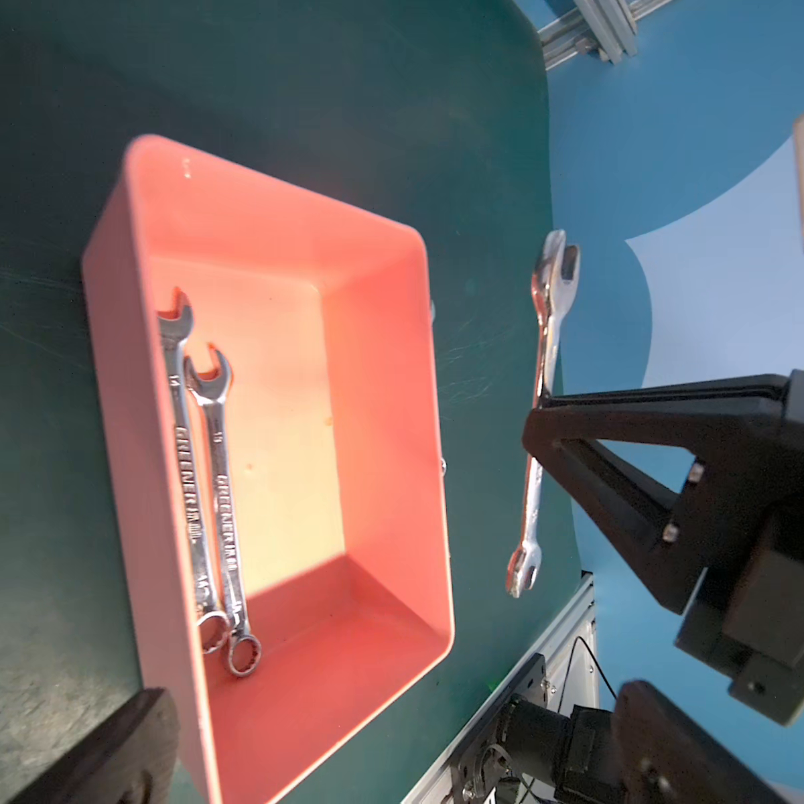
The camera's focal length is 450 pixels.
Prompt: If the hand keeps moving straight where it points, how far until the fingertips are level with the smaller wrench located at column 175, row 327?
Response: 6.0 inches

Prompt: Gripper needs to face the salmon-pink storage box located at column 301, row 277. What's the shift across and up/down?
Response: Left 2.4 inches / up 1.3 inches

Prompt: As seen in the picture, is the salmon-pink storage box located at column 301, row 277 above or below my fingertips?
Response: Above

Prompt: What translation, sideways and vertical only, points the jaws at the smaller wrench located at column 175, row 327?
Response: Left 4.3 inches / up 1.0 inches

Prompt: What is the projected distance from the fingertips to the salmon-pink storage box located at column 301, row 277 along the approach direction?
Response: 8.9 inches

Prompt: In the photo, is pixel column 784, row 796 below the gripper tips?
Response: Yes

